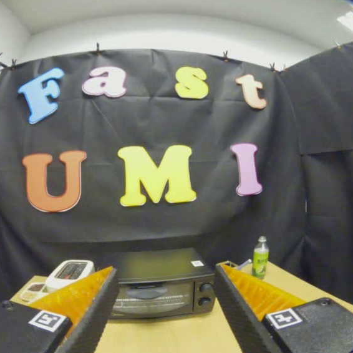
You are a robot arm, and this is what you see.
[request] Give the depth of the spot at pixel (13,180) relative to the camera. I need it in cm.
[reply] Roughly 68.8 cm.
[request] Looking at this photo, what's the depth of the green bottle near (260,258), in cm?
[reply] Roughly 65.6 cm.
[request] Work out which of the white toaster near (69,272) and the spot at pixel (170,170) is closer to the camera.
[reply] The white toaster near (69,272).
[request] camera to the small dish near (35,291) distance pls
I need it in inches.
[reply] Roughly 18.4 in.
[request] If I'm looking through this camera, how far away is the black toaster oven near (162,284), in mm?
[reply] Roughly 439 mm.
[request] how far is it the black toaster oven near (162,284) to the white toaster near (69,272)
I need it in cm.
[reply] Roughly 30.6 cm.
